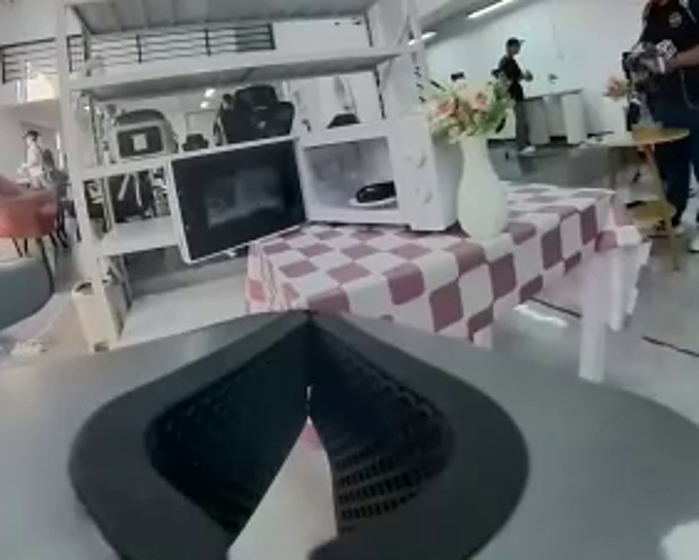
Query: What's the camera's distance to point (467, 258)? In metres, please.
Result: 0.689m
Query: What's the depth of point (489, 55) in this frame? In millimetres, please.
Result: 4446mm
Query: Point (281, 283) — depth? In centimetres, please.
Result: 71.0cm
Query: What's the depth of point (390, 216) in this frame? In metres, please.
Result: 0.872m
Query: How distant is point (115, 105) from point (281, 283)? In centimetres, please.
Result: 201.6cm
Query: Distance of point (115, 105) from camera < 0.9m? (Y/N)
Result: N
